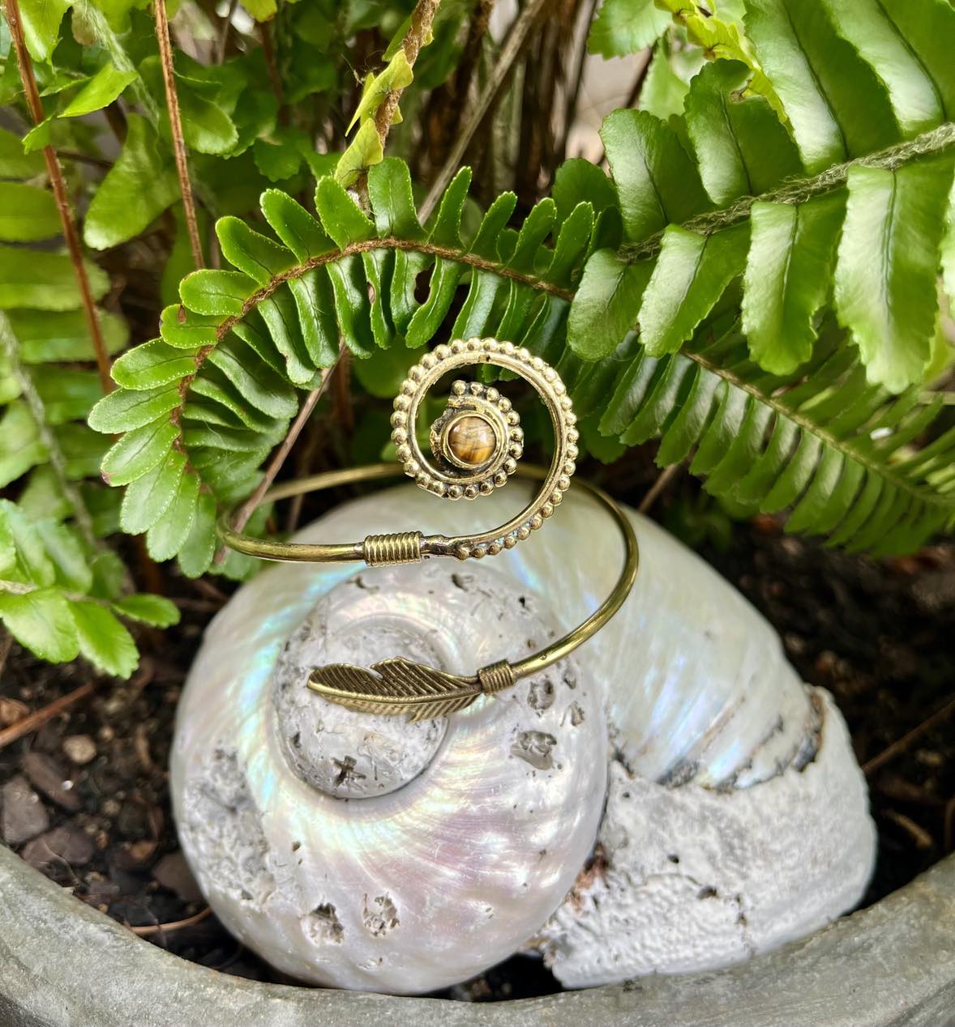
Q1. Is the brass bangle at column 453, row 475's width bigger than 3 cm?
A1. Yes

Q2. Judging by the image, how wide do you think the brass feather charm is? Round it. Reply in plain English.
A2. Approximately 1 cm.

